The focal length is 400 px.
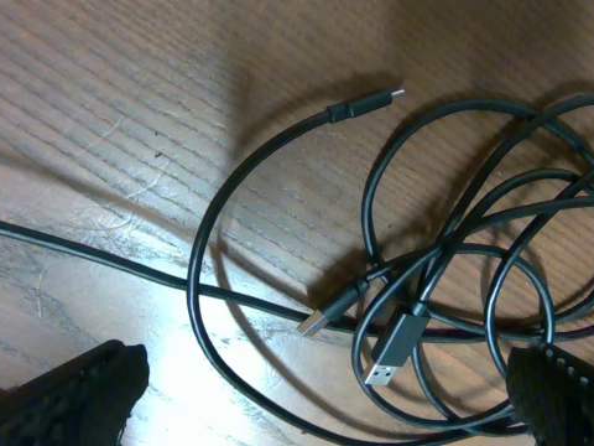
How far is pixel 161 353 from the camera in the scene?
0.618 feet

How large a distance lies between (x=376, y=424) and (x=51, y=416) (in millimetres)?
172

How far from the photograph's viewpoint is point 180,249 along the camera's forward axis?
175 millimetres

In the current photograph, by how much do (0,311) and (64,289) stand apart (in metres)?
0.029

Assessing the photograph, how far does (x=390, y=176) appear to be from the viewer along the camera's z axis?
16.8 cm

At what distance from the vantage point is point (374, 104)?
0.506 ft

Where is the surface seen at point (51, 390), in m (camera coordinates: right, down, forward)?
(-0.043, 0.029, 0.073)

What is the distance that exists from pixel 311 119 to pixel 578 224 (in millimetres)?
135

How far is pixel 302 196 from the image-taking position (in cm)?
17.0

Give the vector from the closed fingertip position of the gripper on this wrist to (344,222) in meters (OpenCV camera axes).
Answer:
(0.014, -0.034, 0.079)

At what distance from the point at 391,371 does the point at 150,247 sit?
11.9 centimetres

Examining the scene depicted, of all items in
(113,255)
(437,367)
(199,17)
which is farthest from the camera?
(437,367)

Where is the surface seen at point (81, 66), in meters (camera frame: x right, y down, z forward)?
(-0.079, -0.057, 0.153)

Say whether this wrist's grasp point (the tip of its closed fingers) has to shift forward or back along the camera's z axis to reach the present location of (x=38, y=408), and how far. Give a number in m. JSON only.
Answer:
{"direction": "back", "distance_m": 0.025}

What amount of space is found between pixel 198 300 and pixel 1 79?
4.28 inches

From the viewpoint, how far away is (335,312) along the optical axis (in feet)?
0.578

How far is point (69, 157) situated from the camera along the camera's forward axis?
0.163 meters

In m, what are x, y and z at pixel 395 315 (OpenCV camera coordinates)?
(0.042, 0.039, 0.169)

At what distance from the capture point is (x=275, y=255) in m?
0.177

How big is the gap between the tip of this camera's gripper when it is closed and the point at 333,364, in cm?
10.6

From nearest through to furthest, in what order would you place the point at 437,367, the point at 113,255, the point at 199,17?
the point at 199,17 → the point at 113,255 → the point at 437,367

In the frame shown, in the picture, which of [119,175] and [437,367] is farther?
[437,367]

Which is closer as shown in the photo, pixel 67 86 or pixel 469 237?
pixel 67 86

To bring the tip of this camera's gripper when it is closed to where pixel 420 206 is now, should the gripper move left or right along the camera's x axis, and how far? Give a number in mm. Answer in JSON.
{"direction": "right", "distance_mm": 47}

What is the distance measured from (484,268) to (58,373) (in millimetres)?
169

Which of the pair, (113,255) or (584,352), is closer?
(113,255)

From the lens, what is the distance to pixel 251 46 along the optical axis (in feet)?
0.501
